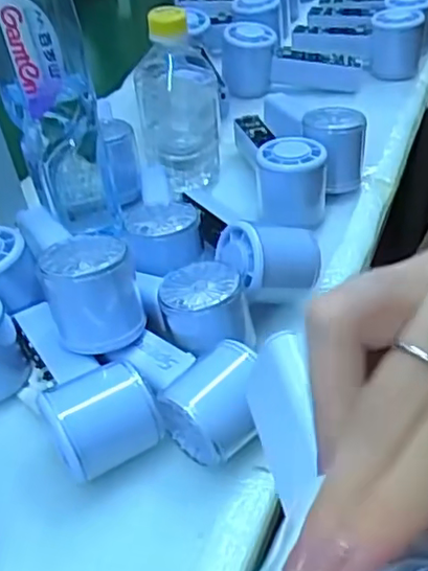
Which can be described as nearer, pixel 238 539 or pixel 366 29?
pixel 238 539

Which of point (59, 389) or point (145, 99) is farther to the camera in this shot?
point (145, 99)

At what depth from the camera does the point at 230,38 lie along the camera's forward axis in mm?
721

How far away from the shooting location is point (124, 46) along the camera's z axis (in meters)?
1.68

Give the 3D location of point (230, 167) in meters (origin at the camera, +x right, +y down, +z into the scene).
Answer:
(0.017, -0.109, 0.625)

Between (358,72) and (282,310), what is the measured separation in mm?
376

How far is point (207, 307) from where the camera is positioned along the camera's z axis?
15.61 inches

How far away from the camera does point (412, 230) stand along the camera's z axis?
1.67m

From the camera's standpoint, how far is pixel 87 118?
0.51 metres

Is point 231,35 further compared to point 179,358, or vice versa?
point 231,35

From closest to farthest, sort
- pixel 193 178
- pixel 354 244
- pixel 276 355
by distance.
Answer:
pixel 276 355, pixel 354 244, pixel 193 178

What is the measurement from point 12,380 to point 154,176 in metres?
0.24

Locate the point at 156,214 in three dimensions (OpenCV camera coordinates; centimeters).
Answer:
(-4.2, -5.0, 48.5)

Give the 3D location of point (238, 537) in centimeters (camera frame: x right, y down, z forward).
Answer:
(1.3, 14.1, 34.0)

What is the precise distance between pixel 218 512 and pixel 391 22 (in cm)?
59.8

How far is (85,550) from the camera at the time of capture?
1.119 ft

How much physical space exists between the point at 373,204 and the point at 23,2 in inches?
12.35

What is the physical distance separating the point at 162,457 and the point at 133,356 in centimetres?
7.0

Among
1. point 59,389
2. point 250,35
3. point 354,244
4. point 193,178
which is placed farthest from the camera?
point 250,35

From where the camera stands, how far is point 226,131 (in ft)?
2.26

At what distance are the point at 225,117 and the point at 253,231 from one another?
0.30m

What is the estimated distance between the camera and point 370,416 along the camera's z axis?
14.8 cm

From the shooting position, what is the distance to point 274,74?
2.399 ft
